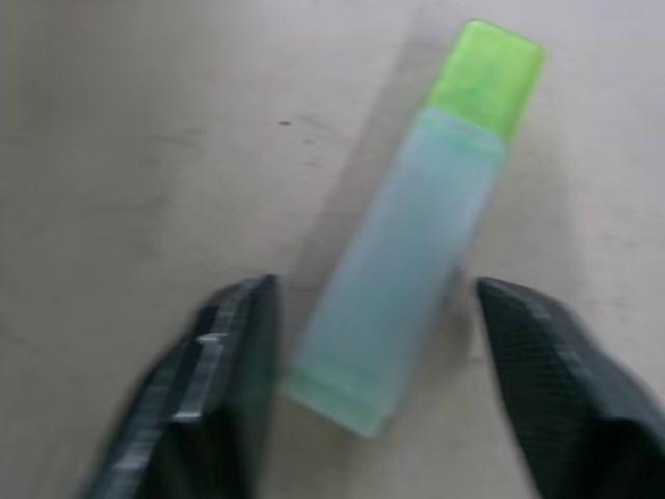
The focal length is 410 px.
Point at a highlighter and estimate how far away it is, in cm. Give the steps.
Pixel: (416, 239)
Edges: (372, 201), (464, 248)
Apparent size = sqrt((464 - 372)^2 + (248 - 201)^2) = 103 px
True size ≈ 2.5 cm
Depth = focal length * true size / apparent size = 410 * 2.5 / 103 = 10.0 cm
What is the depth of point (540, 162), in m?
0.122
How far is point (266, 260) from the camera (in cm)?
10.5
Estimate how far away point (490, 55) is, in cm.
11.3
